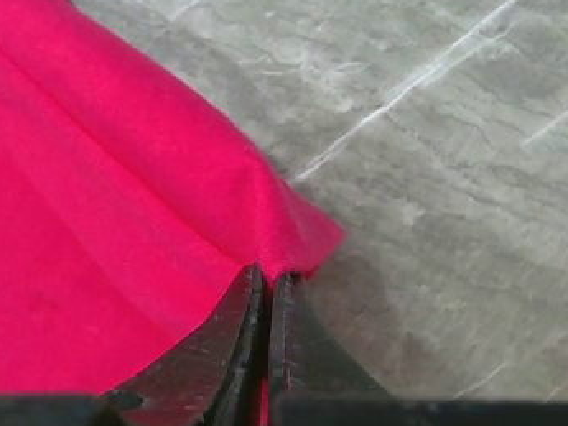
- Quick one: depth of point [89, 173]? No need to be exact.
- 9 in
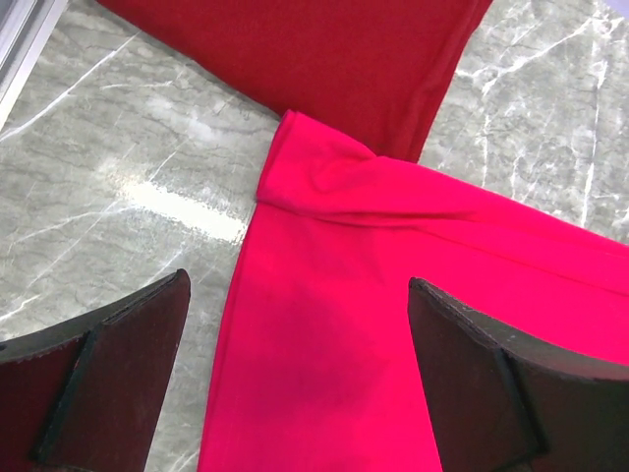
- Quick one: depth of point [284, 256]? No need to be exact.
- 11 in
